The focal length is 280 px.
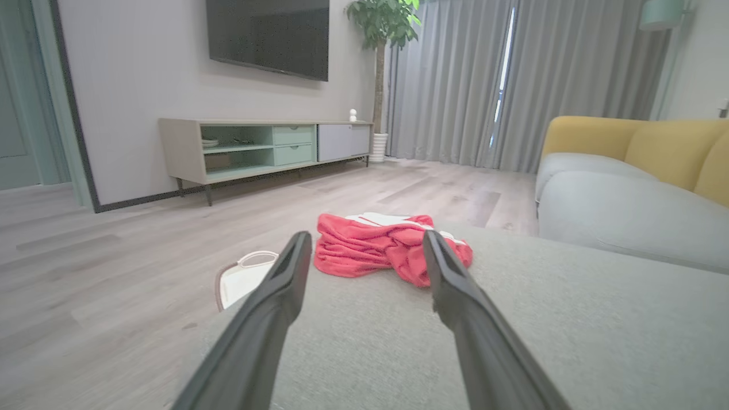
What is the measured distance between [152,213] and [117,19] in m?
1.031

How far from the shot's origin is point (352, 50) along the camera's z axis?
3132 millimetres

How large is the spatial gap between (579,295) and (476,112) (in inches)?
142.44

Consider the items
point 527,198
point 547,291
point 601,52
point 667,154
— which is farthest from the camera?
point 601,52

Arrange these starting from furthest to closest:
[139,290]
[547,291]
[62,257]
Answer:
1. [62,257]
2. [139,290]
3. [547,291]

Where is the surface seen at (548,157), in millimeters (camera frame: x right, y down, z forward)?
(1476, -378, 2234)

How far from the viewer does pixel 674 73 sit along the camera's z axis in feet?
7.609

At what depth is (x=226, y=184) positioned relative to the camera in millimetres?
2207

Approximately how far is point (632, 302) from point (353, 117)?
10.063ft

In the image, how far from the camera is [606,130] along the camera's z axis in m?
2.251

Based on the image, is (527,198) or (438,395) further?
(527,198)

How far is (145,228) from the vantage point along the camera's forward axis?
1383 mm

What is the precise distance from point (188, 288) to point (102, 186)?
3.642 ft

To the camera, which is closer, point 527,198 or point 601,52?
point 527,198

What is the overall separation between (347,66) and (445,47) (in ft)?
4.400

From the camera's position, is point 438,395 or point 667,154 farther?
point 667,154

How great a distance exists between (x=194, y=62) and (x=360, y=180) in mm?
1467

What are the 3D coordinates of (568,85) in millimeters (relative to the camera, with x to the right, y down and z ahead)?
(2198, -1283, 2993)

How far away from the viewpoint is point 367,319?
28.9cm

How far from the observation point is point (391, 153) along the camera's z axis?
415.5cm

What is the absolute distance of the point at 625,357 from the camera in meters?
0.231

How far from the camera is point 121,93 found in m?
1.511

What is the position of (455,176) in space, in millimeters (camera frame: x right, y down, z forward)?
(945, -299, 2944)
